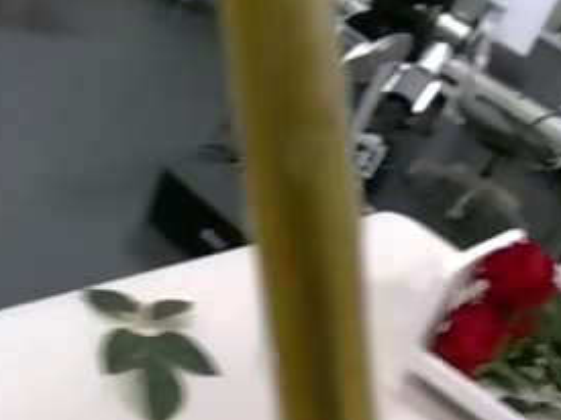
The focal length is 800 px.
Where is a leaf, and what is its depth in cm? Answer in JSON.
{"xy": [168, 349], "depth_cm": 64.5}
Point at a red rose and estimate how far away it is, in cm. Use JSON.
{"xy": [519, 276], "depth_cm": 82.5}
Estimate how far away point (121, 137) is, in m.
2.979
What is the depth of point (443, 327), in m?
0.823
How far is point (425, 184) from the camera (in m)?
4.263
